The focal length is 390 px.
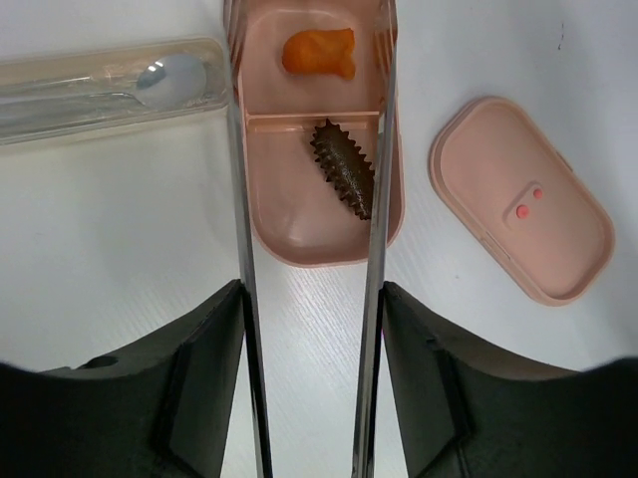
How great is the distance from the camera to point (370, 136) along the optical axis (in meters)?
0.28

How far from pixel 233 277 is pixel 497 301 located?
21.4 cm

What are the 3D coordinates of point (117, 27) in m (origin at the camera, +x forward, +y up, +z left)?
(0.253, 0.142, 0.134)

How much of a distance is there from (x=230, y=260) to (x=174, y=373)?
0.661ft

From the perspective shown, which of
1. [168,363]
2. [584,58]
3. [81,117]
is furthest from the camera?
[584,58]

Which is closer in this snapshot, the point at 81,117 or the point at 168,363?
the point at 168,363

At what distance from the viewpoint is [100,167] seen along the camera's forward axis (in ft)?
0.83

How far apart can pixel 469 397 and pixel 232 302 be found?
0.263ft

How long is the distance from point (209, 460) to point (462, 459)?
64 mm

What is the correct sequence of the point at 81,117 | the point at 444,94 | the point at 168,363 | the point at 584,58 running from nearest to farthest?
the point at 168,363 < the point at 81,117 < the point at 444,94 < the point at 584,58

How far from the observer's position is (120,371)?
0.212ft

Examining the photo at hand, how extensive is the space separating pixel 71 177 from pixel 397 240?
0.23 m

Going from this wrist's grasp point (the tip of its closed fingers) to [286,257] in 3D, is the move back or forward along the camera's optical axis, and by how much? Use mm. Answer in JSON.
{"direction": "forward", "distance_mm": 103}

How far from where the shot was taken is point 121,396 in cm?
5.5

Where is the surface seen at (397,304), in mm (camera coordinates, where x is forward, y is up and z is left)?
(122, -19, -24)

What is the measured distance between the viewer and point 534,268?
12.71 inches

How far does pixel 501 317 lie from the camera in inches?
12.63

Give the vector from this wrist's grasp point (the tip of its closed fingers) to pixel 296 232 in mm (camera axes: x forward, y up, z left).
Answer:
(127, 26, 15)

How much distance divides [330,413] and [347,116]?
217mm

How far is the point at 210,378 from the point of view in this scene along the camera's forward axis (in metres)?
0.10

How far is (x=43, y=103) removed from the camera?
23.6 cm

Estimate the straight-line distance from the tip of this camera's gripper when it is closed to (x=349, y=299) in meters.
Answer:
0.15

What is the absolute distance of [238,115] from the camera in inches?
9.95

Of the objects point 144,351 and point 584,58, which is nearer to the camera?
point 144,351

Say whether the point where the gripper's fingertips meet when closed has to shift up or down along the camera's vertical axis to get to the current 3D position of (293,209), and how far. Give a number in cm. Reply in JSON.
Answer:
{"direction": "up", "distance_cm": 4.3}

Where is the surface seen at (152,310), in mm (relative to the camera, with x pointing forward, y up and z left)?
(263, -46, 115)
